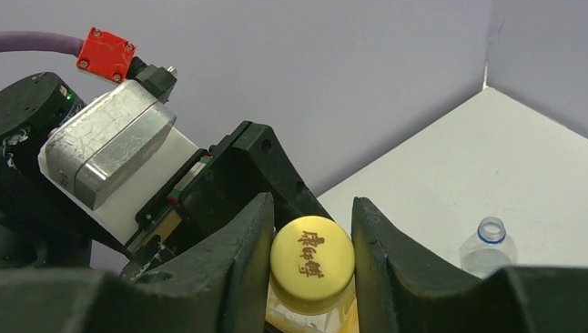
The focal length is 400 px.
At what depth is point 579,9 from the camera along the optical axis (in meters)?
0.627

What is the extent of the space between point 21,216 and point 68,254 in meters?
0.039

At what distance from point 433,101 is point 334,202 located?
1.050 ft

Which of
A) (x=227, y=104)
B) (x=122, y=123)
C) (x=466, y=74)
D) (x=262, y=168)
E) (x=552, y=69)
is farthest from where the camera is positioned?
(x=466, y=74)

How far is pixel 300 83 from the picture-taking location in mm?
657

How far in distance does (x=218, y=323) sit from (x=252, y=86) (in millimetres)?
560

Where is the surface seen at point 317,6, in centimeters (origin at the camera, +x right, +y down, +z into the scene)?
(3.6, -24.3, 59.2)

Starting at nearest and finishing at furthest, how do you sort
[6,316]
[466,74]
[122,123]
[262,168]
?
[6,316]
[122,123]
[262,168]
[466,74]

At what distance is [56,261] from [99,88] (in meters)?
0.320

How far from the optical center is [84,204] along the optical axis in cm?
16.0

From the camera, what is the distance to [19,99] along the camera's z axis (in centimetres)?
21.5

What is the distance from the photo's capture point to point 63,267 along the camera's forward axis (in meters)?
0.258

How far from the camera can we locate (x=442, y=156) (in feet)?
2.685

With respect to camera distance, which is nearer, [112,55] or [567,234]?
[112,55]

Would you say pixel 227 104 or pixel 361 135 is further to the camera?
pixel 361 135

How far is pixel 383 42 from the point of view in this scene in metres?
0.695

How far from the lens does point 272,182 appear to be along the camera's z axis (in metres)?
0.212

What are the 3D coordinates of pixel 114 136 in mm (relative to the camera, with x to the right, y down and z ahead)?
(-65, -11, 148)

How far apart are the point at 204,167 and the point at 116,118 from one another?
0.057m

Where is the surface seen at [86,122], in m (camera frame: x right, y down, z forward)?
(-0.074, -0.016, 0.145)

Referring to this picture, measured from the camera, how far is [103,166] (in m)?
0.144

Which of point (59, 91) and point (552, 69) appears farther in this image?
point (552, 69)

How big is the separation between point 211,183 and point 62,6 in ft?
1.228
